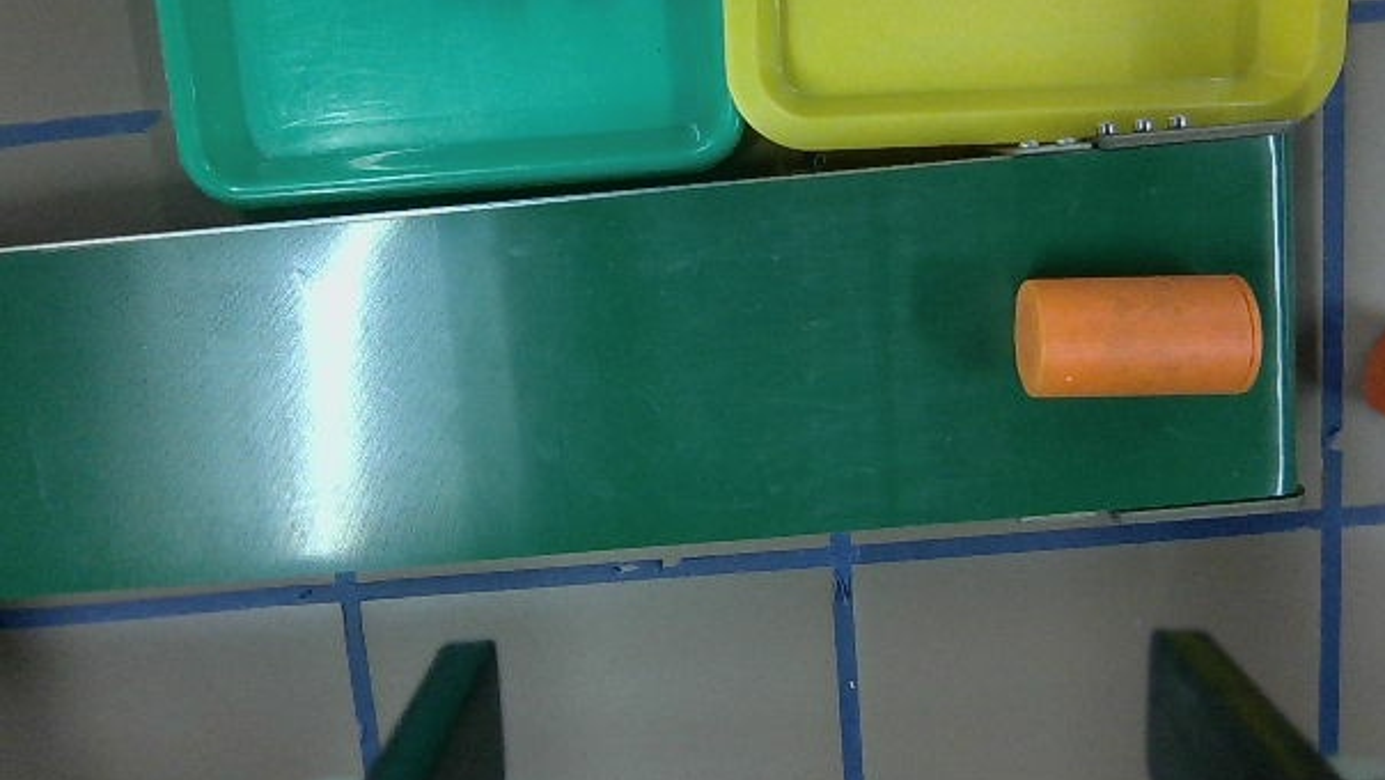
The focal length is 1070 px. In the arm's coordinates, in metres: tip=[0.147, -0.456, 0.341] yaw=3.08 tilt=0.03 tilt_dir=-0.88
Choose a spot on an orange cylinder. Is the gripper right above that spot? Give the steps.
Orange cylinder: at (1154, 333)
Where the gripper would land: (784, 357)
Offset right in the image ≈ 0.139 m
Offset up in the image ≈ 0.012 m
Image right, in the arm's axes = (cos(yaw), sin(yaw)) = (cos(3.08), sin(3.08)) = (-0.998, 0.062)
Image up, in the arm's axes = (-sin(yaw), cos(yaw)) = (-0.062, -0.998)
Move = offset right × image right + offset up × image up = 0.139 × (-0.998, 0.062) + 0.012 × (-0.062, -0.998) = (-0.139, -0.003) m
Goal = tip + move = (0.147, -0.456) + (-0.139, -0.003) = (0.008, -0.459) m
Distance to move = √((-0.139)² + (-0.003)²) = 0.139 m
Lined up (within 0.02 m)? 0.139 ≥ 0.02, so no
